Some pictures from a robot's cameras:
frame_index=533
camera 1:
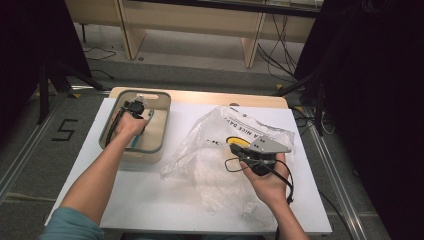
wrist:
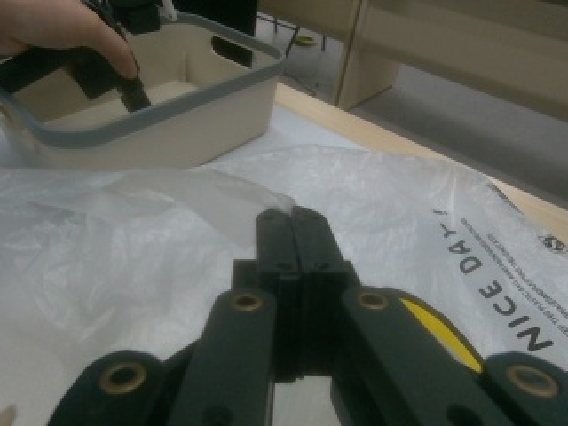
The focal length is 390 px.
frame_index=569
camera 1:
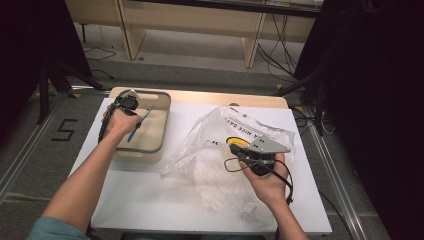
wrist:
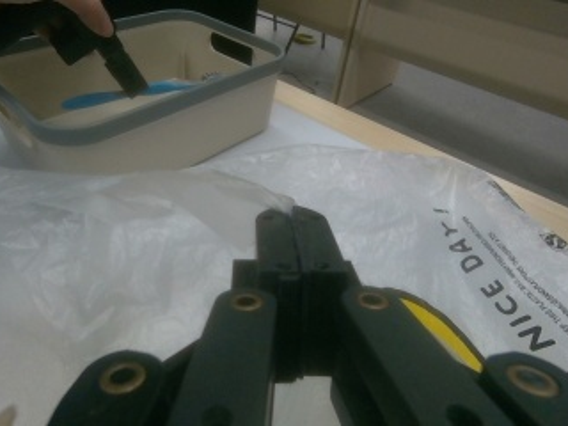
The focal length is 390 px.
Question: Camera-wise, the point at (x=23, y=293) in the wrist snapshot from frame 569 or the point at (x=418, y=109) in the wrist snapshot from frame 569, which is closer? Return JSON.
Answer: {"result": "point at (x=23, y=293) in the wrist snapshot from frame 569"}

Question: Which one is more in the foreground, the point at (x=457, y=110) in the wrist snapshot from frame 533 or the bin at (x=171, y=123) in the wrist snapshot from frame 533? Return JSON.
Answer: {"result": "bin at (x=171, y=123) in the wrist snapshot from frame 533"}

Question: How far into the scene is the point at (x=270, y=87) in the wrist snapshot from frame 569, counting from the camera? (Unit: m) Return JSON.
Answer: {"result_m": 0.410}

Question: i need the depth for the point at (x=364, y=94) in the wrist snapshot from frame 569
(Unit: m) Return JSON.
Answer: {"result_m": 2.098}

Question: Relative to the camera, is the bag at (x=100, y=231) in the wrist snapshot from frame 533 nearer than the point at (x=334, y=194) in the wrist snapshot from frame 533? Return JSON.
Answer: {"result": true}

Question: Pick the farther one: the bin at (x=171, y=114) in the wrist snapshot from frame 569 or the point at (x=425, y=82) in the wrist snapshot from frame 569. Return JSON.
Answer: {"result": "point at (x=425, y=82) in the wrist snapshot from frame 569"}

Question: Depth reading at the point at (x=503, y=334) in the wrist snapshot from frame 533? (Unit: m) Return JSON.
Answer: {"result_m": 0.264}

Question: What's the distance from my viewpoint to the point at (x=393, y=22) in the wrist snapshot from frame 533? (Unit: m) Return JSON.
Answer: {"result_m": 1.605}

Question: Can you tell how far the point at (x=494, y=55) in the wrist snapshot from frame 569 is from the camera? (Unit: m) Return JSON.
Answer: {"result_m": 1.464}

